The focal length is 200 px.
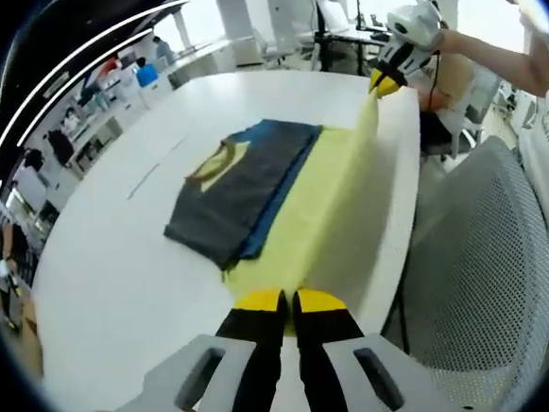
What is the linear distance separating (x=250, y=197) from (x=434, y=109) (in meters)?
0.984

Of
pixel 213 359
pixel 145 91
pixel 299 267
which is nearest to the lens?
pixel 213 359

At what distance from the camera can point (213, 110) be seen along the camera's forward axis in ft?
1.891

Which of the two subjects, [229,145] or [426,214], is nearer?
[426,214]

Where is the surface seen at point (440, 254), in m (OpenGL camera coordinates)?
(0.195, -0.058, -0.171)

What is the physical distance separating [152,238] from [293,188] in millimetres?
276

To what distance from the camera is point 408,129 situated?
0.352 m

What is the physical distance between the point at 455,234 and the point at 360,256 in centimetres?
12.8

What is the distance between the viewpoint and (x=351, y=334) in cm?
6.4

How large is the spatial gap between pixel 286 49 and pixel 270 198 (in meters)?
3.541

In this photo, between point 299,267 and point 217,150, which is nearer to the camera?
point 299,267

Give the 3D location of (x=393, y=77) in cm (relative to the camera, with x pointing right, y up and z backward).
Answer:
(19.0, 21.2, -23.4)

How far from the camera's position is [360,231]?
252 millimetres

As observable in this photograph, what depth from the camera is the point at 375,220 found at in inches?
10.07

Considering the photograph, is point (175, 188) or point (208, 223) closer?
point (208, 223)

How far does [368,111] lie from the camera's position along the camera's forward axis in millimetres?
236

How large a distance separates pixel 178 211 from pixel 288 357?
297 mm

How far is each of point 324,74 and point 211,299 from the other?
751 mm

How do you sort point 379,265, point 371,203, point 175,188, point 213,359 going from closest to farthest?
point 213,359 → point 379,265 → point 371,203 → point 175,188

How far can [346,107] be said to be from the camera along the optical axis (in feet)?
1.433

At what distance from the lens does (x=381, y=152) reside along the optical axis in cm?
32.6

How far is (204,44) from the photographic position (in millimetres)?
3186

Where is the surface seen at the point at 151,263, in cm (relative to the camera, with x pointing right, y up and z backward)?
(-21.7, -9.9, -29.5)
